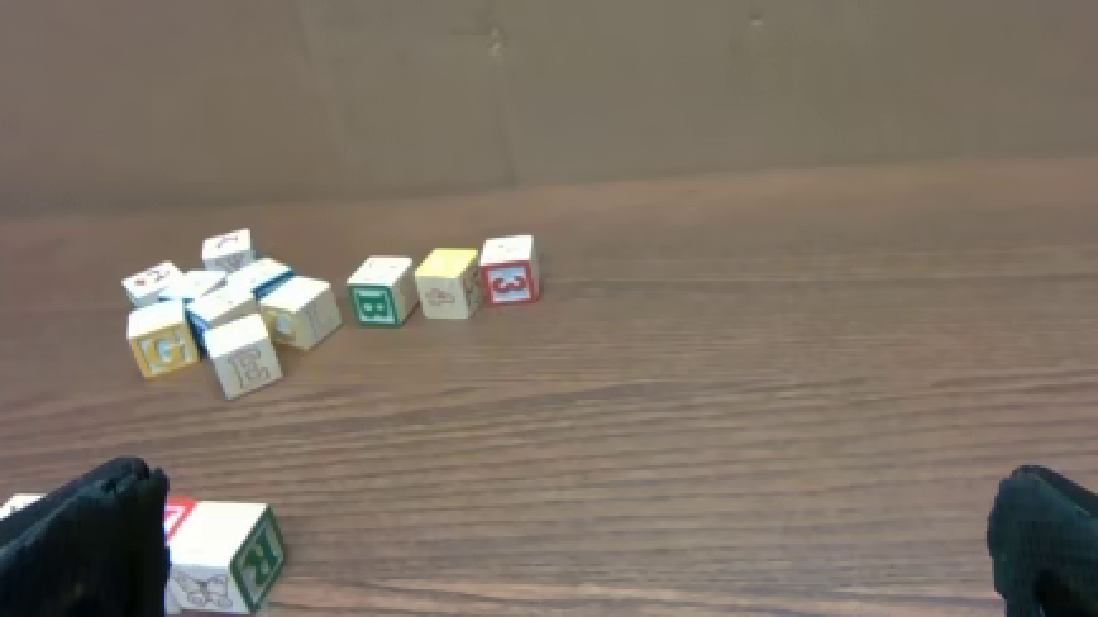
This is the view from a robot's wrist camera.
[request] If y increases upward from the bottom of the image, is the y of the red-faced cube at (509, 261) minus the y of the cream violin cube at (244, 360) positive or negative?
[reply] positive
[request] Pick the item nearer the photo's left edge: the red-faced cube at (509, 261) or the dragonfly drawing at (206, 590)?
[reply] the dragonfly drawing
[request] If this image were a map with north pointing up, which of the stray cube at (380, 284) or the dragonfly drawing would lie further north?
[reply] the stray cube
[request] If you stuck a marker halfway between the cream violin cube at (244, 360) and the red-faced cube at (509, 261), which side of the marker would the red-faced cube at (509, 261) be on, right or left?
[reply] right
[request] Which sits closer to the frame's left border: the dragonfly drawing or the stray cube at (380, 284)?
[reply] the dragonfly drawing
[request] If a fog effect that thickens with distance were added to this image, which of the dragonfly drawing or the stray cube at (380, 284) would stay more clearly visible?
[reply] the dragonfly drawing
